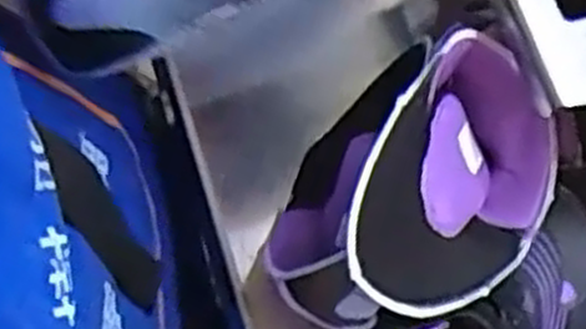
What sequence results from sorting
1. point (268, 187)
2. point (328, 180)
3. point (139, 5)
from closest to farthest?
1. point (139, 5)
2. point (328, 180)
3. point (268, 187)

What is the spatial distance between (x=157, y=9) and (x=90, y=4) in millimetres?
32

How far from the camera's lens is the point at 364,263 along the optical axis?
1.564 feet

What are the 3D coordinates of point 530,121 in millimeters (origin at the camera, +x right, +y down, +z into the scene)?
(146, -26, 577)

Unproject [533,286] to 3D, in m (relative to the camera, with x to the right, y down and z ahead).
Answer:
(0.139, 0.071, 0.546)

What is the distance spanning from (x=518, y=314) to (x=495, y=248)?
40 millimetres

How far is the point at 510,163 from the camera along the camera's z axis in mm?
578

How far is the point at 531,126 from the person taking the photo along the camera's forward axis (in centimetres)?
57.6

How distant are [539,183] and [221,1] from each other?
0.762 feet

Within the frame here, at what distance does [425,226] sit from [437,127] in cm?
5.7

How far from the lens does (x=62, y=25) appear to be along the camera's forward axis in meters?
0.456

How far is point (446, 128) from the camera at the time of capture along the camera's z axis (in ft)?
1.772

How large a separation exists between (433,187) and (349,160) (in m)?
0.079

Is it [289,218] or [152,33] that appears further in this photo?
[289,218]

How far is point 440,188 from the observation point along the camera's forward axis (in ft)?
1.710

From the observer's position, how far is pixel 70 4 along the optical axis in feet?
1.470

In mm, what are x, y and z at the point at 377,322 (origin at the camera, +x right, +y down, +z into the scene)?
(48, 90, 533)

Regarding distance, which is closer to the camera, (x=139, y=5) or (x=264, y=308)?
(x=139, y=5)

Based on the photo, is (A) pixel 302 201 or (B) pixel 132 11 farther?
(A) pixel 302 201

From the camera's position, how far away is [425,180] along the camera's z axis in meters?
0.513

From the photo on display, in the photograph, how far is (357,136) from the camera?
0.576 metres

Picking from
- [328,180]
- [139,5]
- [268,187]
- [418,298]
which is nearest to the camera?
[139,5]

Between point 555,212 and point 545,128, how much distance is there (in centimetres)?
5.1
